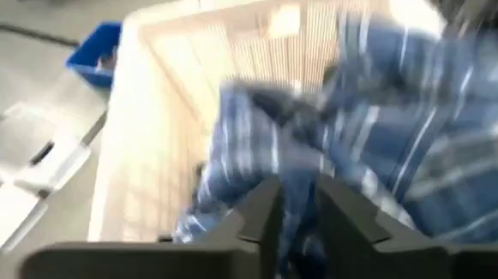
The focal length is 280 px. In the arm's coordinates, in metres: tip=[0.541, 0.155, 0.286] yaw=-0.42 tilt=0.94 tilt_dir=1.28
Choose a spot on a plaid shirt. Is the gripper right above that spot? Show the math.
Plaid shirt: pixel (422, 126)
Where the gripper would land: (302, 188)
Offset right in the image ≈ 0.055 m
Offset up in the image ≈ 0.030 m
Image right, in the arm's axes = (cos(yaw), sin(yaw)) = (cos(-0.42), sin(-0.42)) = (0.913, -0.408)
Image up, in the arm's axes = (-sin(yaw), cos(yaw)) = (0.408, 0.913)
Move = offset right * image right + offset up * image up = 0.055 * (0.913, -0.408) + 0.030 * (0.408, 0.913) = (0.062, 0.005) m
Target = tip + move = (0.541, 0.155) + (0.062, 0.005) = (0.603, 0.160) m
Distance to move = sqrt(0.062^2 + 0.005^2) = 0.062 m
Lined up (within 0.02 m)? 0.062 >= 0.02, so no
